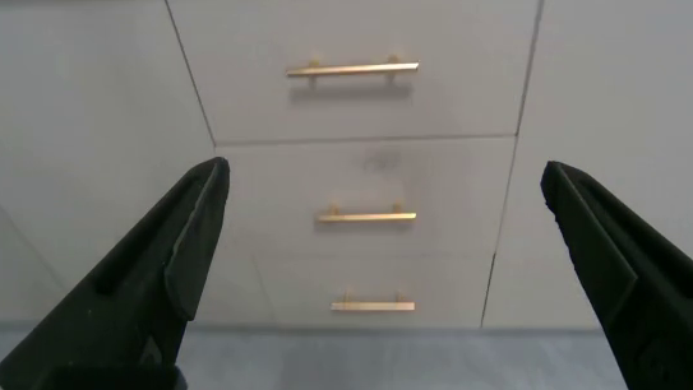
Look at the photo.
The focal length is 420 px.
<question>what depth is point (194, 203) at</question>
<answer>approximately 10.7 cm</answer>
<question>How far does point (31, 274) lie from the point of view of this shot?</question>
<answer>approximately 80.9 cm</answer>
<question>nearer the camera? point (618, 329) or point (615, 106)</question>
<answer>point (618, 329)</answer>
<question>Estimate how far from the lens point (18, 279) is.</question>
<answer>approximately 82.5 cm</answer>
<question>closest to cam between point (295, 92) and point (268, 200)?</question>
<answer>point (295, 92)</answer>
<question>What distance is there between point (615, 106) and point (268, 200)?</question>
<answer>approximately 48.9 cm</answer>
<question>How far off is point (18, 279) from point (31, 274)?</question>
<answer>approximately 4.1 cm</answer>
